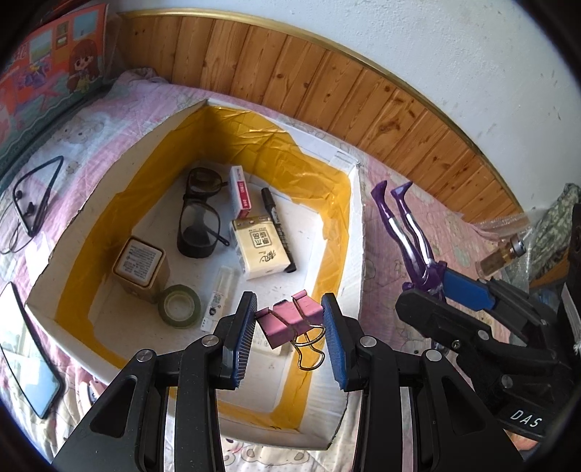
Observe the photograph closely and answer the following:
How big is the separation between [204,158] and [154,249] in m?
0.185

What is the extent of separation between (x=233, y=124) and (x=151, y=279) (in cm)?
21.6

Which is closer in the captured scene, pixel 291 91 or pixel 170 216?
pixel 170 216

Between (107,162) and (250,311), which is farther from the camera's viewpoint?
(107,162)

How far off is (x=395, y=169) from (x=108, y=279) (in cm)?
67.9

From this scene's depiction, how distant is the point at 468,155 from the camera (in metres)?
0.454

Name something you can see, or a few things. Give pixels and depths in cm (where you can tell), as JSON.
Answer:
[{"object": "small tin", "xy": [142, 264], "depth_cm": 17.8}, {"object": "small bottle", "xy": [500, 254]}, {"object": "phone", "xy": [27, 363]}, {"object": "open white cardboard box", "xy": [358, 232], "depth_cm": 20.2}, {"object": "tissue pack", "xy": [260, 247], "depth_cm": 26.2}, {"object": "camouflage cloth", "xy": [555, 221]}]

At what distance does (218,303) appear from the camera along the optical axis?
0.743 feet

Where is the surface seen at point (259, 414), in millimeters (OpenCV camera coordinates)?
(-26, 163, 162)

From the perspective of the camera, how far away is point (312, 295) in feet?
0.828

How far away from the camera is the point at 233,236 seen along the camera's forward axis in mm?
271

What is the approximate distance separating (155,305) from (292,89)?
0.515 meters

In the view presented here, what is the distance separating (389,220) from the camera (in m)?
0.113

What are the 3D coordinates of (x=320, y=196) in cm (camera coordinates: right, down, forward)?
(5.0, -6.6, 33.1)

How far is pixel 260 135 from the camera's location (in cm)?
27.1

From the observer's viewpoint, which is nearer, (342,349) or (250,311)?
(342,349)

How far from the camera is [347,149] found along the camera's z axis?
0.505 metres

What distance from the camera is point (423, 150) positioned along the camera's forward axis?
0.496 meters
